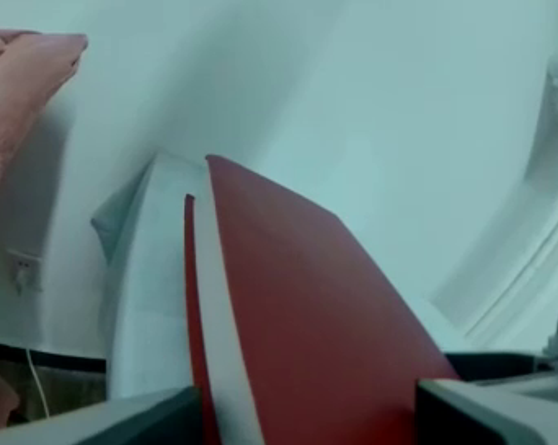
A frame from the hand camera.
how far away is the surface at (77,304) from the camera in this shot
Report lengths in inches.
Looks like 20.6 inches.

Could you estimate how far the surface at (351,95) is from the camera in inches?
Estimated at 21.6 inches.

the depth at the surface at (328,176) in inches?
25.1 inches from the camera.

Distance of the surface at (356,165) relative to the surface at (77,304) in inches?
Around 32.1 inches, point to point.

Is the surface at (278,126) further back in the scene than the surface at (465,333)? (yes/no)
no

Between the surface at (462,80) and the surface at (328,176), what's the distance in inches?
Looks like 22.3 inches.

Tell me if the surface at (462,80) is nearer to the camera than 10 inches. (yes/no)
no

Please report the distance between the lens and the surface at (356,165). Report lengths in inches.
I'd say 25.7 inches.

